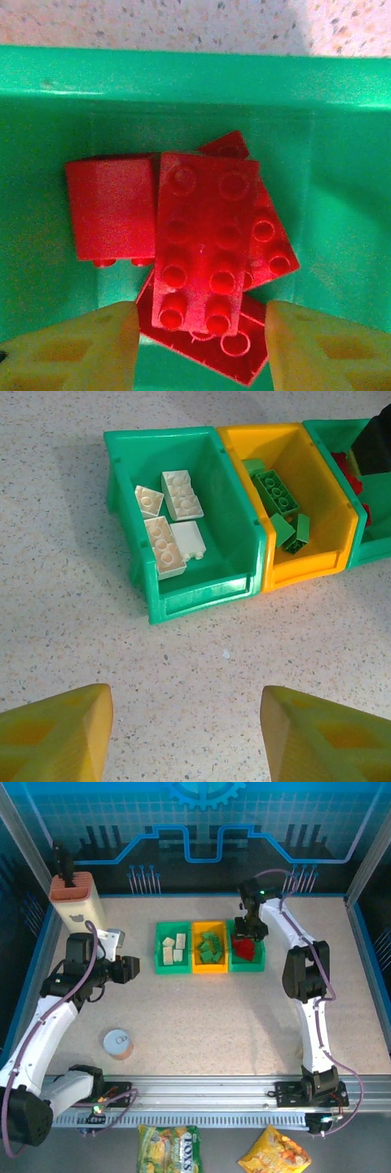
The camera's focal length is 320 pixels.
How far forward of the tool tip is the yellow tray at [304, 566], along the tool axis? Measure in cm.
24.7 cm.

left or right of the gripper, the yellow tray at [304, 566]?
Right.

